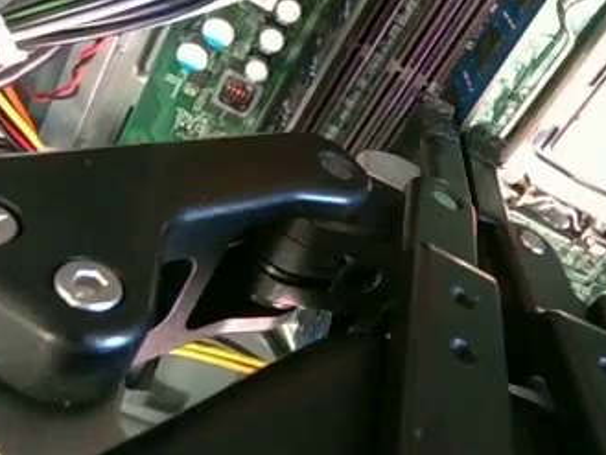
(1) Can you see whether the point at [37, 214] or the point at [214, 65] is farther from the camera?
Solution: the point at [214, 65]
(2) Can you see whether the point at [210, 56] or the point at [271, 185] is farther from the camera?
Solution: the point at [210, 56]
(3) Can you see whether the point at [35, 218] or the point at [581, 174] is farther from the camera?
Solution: the point at [581, 174]
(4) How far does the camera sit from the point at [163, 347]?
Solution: 3.9 inches
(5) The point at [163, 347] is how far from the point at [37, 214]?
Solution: 1.1 inches
